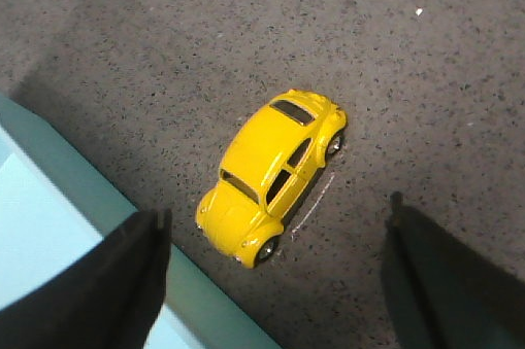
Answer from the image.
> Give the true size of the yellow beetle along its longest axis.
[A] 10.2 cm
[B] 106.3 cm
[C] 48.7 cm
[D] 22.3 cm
[A]
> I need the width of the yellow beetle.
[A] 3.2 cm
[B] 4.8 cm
[B]
